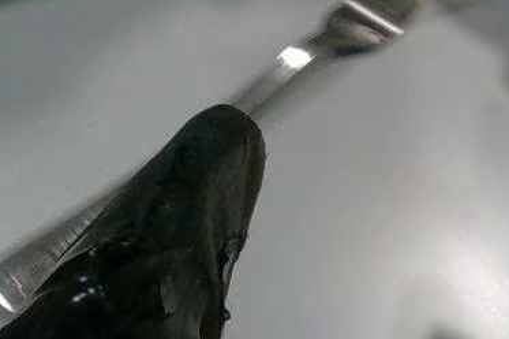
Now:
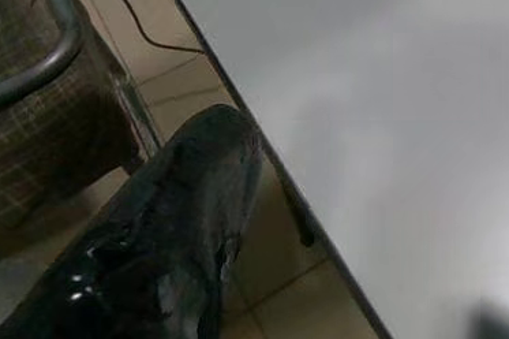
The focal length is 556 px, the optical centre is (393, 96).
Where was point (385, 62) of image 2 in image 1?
hidden
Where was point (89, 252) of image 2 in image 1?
on the gripper
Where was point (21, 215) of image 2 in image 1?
out of view
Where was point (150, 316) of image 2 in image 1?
on the gripper
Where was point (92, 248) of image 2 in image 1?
on the gripper
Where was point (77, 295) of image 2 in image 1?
on the gripper
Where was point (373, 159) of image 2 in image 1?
out of view
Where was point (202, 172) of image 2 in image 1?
on the gripper
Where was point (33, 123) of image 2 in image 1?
out of view
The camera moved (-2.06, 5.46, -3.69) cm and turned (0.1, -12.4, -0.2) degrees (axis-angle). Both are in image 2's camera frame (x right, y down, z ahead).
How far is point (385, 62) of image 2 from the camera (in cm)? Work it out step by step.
In image 1: hidden, so can't triangulate
Estimated depth ≈ 19.6 cm
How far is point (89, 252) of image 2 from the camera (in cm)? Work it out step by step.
In image 1: it moves with the camera, so can't triangulate
Estimated depth ≈ 6.0 cm
